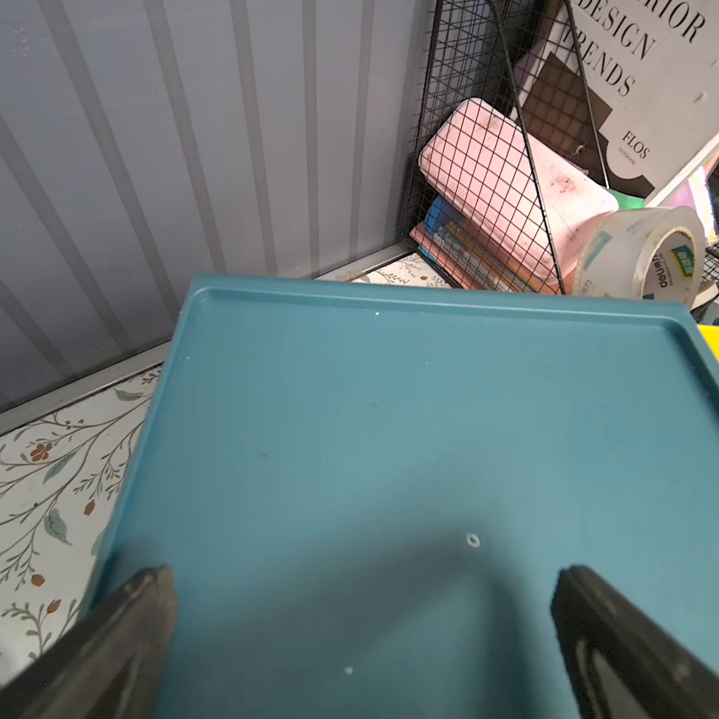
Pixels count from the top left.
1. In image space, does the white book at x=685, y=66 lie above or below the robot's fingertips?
The white book at x=685, y=66 appears above the robot's fingertips in the 2D image.
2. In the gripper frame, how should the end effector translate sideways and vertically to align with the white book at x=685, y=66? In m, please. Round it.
Shift 0.24 metres to the right and 0.13 metres up.
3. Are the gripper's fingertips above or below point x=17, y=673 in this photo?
The gripper's fingertips appear above point x=17, y=673 in the photo.
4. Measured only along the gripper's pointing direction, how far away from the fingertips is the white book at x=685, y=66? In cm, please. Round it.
29 centimetres forward.
